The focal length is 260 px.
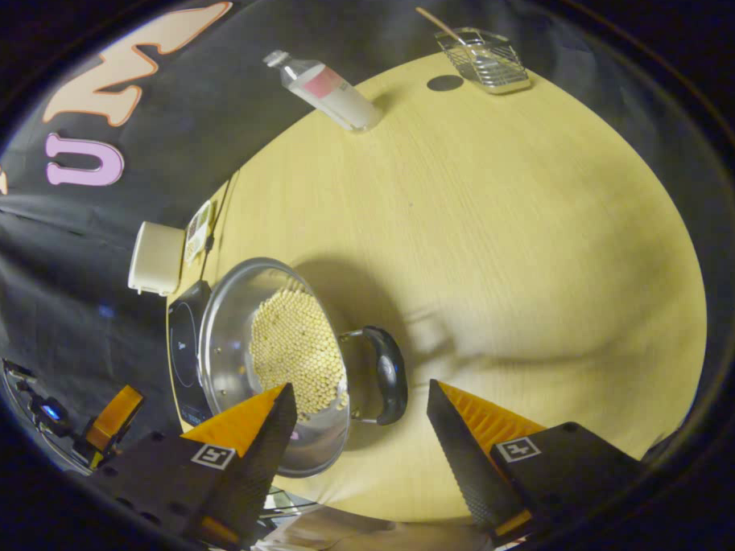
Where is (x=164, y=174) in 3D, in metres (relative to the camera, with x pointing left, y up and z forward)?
(0.511, 0.300, 0.458)

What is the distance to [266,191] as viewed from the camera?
446 mm

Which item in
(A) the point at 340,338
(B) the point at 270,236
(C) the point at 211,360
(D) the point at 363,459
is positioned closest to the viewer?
(A) the point at 340,338

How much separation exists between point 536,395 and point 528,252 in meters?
0.14

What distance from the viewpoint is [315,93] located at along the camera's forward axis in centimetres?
25.2

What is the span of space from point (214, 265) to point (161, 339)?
2.586 feet

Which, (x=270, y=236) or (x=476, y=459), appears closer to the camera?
(x=476, y=459)

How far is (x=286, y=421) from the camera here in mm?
113

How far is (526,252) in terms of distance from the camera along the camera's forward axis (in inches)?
7.70

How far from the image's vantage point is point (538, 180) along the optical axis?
19.7cm

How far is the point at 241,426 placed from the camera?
86 millimetres

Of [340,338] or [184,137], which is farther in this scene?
[184,137]

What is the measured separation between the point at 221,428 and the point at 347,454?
0.23 metres

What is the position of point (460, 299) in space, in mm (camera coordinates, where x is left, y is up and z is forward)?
(-83, -24, 220)

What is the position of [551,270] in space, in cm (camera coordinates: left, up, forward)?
(-15.7, 0.6, 18.0)

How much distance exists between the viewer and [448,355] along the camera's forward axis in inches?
8.40

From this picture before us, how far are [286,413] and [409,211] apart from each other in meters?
0.24

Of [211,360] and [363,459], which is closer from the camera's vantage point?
[363,459]

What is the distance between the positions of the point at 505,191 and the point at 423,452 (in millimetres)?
304

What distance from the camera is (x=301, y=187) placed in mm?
383

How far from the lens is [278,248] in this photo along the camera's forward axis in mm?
378

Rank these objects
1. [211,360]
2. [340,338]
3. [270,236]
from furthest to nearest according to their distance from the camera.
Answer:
[270,236] > [211,360] > [340,338]

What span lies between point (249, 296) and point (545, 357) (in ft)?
1.13
